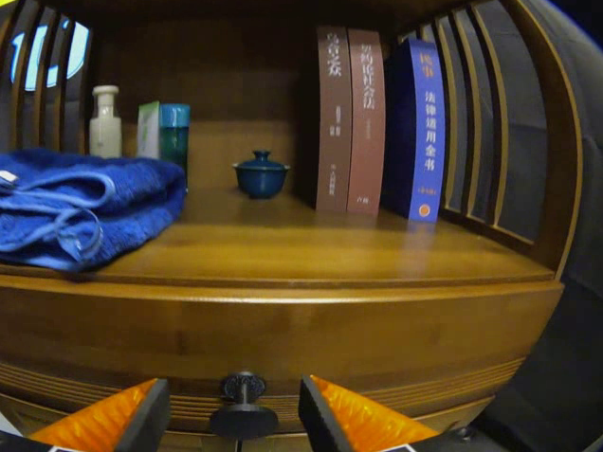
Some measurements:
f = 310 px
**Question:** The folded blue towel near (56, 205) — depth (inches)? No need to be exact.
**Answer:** I'd estimate 6in.

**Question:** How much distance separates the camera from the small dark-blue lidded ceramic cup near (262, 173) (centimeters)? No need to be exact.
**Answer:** The small dark-blue lidded ceramic cup near (262, 173) sits about 37cm away.

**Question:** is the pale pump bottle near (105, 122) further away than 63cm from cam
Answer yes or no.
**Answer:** no

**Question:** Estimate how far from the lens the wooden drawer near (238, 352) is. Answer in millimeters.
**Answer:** The wooden drawer near (238, 352) sits about 139mm away.

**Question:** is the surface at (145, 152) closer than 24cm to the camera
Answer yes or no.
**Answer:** no

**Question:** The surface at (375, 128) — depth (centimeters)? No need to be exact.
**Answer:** About 33cm.

